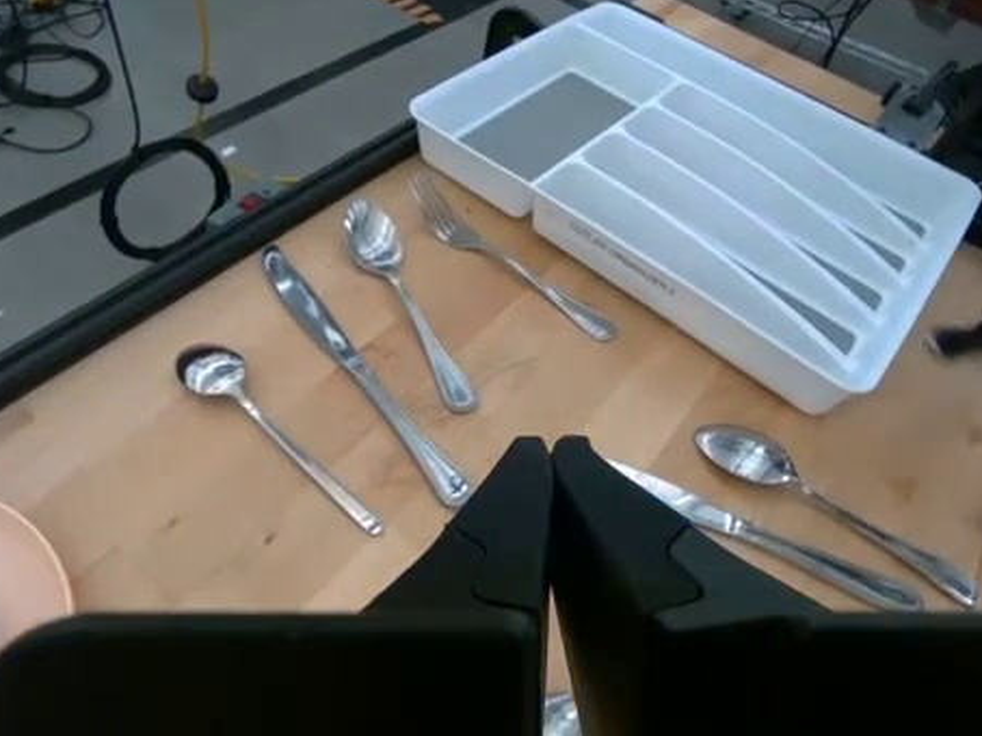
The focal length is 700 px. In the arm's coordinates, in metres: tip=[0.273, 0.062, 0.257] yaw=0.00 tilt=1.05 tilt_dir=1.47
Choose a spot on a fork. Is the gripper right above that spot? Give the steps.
Fork: pixel (582, 317)
Going straight down, the gripper lands: below the picture
Error right in the picture ≈ 0.108 m
Error up in the picture ≈ 0.280 m
Picture right, in the arm's axes = (cos(yaw), sin(yaw)) = (cos(0.00), sin(0.00)) = (1.000, 0.000)
Picture up, in the arm's axes = (-sin(yaw), cos(yaw)) = (0.000, 1.000)
Move = error right · picture right + error up · picture up = 0.108 · (1.000, 0.000) + 0.280 · (0.000, 1.000) = (0.108, 0.280) m
Target = tip + move = (0.273, 0.062) + (0.108, 0.280) = (0.381, 0.342) m
Distance to move = √(0.108² + 0.280²) = 0.300 m
Lined up (within 0.02 m)? 0.300 ≥ 0.02, so no
